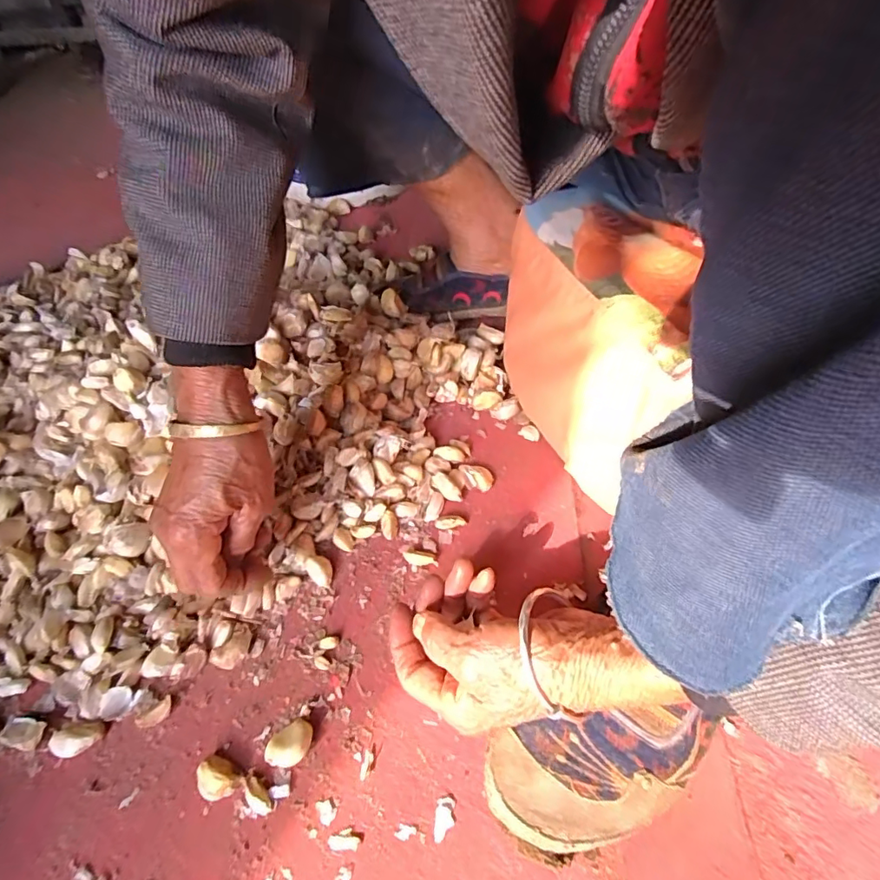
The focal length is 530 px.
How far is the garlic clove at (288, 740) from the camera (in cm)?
32.2
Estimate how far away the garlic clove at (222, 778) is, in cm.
31.5
